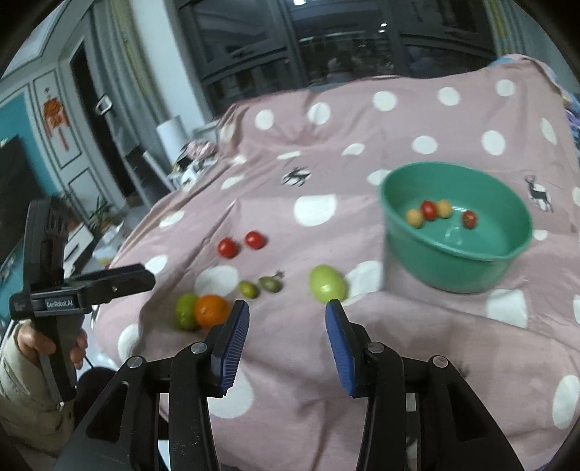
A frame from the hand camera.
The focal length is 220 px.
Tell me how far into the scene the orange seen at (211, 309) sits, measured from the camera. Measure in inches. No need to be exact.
I'd estimate 9 inches.

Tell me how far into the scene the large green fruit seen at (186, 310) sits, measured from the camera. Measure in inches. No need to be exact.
I'd estimate 9 inches.

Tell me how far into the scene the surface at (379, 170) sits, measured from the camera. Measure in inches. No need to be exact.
I'd estimate 17 inches.

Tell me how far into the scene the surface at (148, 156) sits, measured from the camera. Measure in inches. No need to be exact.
I'd estimate 46 inches.

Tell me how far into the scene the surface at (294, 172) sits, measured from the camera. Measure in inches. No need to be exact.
I'd estimate 21 inches.

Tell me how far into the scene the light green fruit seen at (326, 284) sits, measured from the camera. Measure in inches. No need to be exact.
I'd estimate 9 inches.

